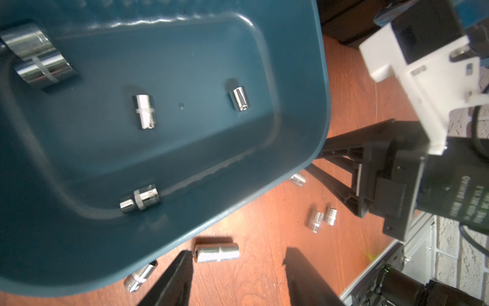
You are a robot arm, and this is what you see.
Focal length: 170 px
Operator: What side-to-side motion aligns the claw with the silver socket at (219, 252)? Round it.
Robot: Left 1 inch.
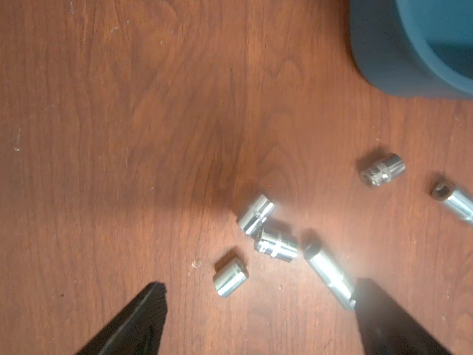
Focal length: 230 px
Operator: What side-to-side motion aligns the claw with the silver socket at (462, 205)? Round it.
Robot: Right 6 inches.
